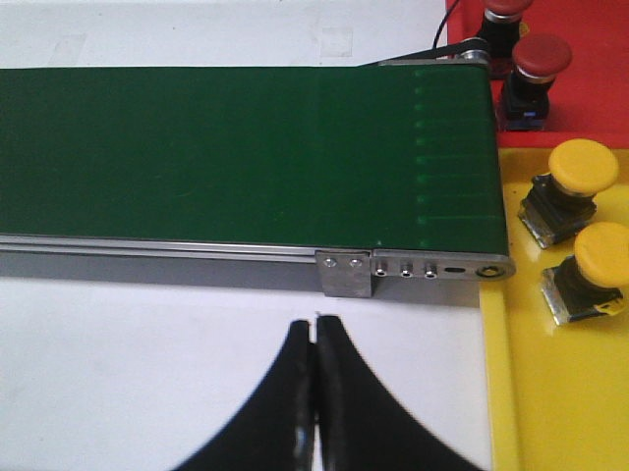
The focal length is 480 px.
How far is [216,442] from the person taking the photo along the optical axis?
0.221 ft

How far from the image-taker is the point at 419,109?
0.326m

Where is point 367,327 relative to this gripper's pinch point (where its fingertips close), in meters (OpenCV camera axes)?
(0.035, 0.038, 0.214)

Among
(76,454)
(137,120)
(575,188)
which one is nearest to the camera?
(575,188)

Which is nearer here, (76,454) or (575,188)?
(575,188)

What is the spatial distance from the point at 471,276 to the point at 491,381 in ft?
0.201

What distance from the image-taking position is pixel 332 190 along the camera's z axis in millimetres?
301

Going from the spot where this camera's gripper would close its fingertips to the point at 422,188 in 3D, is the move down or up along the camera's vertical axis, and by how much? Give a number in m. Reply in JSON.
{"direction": "up", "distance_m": 0.053}

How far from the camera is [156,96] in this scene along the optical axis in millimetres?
357

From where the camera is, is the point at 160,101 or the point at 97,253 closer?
the point at 97,253

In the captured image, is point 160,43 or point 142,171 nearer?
point 142,171

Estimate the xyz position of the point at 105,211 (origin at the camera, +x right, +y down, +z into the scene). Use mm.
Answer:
(-132, -8, 311)

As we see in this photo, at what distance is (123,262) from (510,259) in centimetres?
27.6

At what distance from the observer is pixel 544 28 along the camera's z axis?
445mm

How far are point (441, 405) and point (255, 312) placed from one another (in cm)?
13.7

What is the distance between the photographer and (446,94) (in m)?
0.330

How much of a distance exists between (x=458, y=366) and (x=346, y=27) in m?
0.336

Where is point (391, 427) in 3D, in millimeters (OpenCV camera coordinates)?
(11, 29, 69)

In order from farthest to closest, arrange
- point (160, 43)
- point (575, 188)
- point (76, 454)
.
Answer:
1. point (160, 43)
2. point (76, 454)
3. point (575, 188)

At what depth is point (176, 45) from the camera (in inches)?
19.44

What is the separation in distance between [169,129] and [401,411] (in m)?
0.304

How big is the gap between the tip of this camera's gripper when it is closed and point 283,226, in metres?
0.179

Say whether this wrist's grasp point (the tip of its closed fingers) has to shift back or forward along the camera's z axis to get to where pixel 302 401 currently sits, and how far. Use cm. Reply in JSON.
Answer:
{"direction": "back", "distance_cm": 3.9}

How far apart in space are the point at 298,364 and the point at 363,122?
0.257 m

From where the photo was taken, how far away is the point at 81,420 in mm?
321

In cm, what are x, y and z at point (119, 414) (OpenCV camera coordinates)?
(-12.6, 12.5, 32.0)

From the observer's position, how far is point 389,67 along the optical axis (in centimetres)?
34.7
